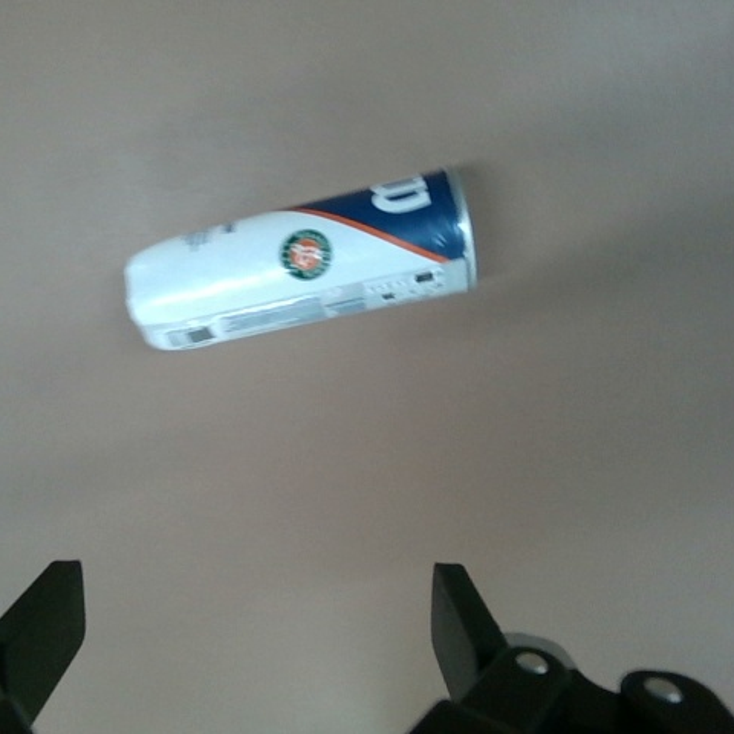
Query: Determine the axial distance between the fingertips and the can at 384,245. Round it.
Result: 7 in
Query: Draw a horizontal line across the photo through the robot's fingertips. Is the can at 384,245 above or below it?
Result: above
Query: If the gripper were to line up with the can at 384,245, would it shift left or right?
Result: right
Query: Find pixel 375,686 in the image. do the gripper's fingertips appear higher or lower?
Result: higher
